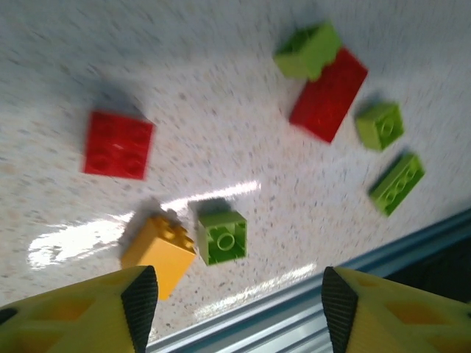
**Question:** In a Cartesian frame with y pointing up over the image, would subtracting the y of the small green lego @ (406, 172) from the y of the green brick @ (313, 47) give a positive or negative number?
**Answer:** positive

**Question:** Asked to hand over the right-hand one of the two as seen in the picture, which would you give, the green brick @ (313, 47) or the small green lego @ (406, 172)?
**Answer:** the small green lego

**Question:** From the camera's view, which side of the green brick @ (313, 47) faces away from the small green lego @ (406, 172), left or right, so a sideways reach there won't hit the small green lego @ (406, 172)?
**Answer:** left

